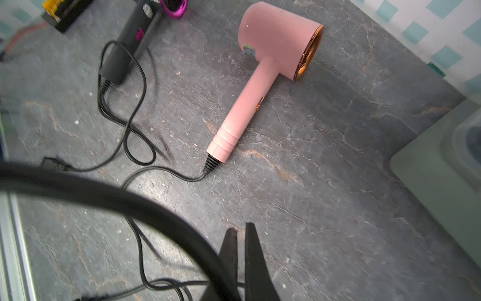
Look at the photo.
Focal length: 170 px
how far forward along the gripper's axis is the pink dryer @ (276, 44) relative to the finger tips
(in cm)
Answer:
~21.2 cm
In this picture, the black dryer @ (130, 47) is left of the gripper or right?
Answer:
Left
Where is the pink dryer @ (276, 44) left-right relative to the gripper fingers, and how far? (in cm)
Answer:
5.4 cm to the right
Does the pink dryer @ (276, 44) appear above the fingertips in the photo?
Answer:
Yes
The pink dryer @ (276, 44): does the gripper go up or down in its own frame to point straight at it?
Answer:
Up
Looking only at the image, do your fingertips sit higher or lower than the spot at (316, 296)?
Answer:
Higher
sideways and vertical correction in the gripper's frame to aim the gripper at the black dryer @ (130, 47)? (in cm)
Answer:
20.7 cm to the left, 10.1 cm up
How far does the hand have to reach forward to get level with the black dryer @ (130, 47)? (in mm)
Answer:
~301 mm
